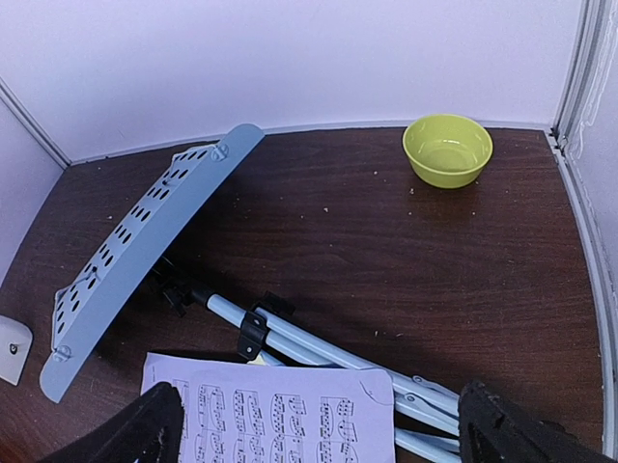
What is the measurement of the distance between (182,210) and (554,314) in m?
0.41

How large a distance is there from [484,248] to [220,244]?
0.33 metres

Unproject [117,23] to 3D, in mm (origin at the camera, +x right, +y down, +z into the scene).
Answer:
(-333, -349, 409)

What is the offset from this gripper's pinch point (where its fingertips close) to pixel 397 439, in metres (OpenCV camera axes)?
(0.067, 0.119, 0.135)

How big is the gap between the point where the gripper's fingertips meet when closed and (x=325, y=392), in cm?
18.8

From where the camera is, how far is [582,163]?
0.38 meters

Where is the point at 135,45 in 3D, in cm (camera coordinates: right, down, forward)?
(-30.8, -31.8, 44.6)

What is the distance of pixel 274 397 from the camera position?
27.8 cm

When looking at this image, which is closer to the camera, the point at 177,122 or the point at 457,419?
the point at 457,419

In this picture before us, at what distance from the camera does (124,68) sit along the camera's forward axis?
0.49m

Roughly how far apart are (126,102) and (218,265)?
430 millimetres

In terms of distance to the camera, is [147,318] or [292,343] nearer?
[292,343]

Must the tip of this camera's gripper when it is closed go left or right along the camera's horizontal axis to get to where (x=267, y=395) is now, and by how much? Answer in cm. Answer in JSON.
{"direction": "left", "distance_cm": 4.5}

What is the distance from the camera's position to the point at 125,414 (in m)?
0.07

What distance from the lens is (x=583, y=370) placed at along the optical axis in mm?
229

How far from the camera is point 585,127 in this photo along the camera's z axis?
36.1 centimetres

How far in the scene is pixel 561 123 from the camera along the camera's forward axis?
0.40 metres

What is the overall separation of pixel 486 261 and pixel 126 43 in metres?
0.64

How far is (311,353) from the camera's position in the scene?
0.906 feet

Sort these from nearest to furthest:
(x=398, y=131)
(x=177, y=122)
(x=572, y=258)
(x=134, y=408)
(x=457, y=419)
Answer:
(x=134, y=408), (x=457, y=419), (x=572, y=258), (x=398, y=131), (x=177, y=122)

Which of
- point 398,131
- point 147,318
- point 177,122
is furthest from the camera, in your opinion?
point 177,122

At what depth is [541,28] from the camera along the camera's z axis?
30.9cm

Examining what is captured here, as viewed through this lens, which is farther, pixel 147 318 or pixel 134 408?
pixel 147 318

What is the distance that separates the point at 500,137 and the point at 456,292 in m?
0.26

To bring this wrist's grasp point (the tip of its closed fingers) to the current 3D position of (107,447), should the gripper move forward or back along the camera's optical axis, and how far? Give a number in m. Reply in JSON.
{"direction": "back", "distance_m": 0.039}

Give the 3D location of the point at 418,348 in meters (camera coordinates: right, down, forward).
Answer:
(0.103, 0.117, 0.296)

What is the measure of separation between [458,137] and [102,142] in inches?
30.13
